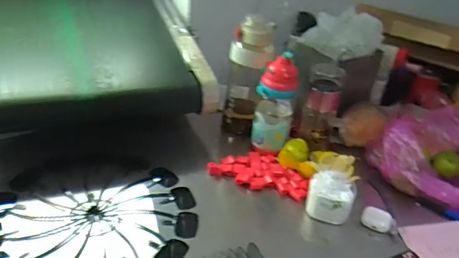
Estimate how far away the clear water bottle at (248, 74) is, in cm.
90.2
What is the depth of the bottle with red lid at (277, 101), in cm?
87.5
